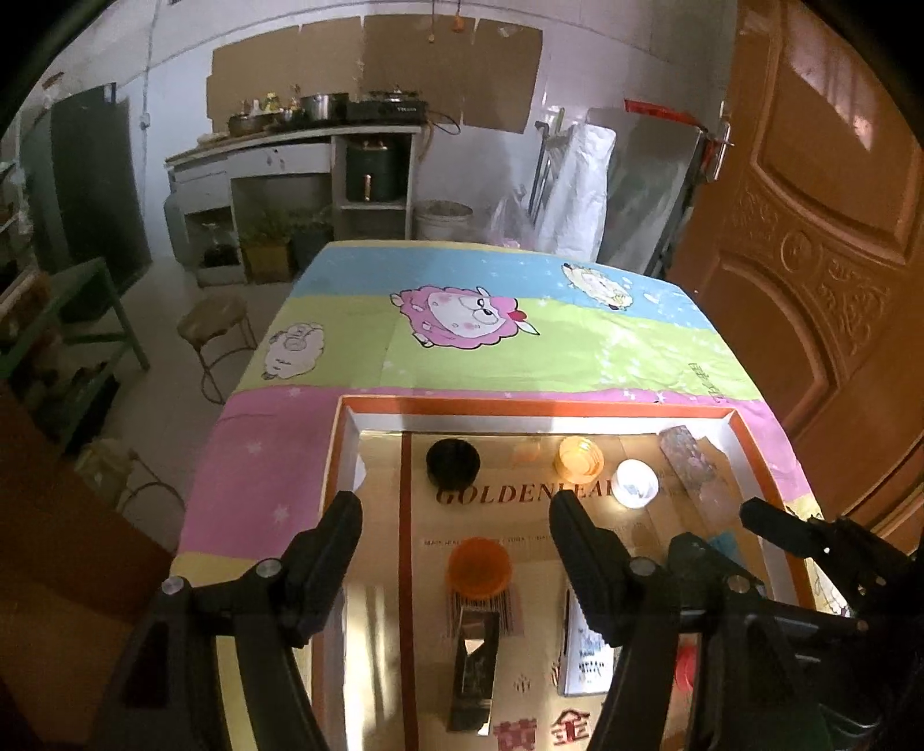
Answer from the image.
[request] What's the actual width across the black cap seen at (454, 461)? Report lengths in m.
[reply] Approximately 0.030 meters.
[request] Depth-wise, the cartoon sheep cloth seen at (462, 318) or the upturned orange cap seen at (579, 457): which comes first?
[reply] The upturned orange cap is closer to the camera.
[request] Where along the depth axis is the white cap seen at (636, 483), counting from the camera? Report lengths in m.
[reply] Estimated at 0.198 meters.
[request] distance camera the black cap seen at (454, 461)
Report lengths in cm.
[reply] Looks like 19.6 centimeters.
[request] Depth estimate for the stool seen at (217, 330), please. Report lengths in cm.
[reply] Close to 85.2 centimeters.
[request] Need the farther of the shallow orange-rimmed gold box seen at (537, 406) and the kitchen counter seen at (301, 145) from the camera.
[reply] I'd go with the kitchen counter.
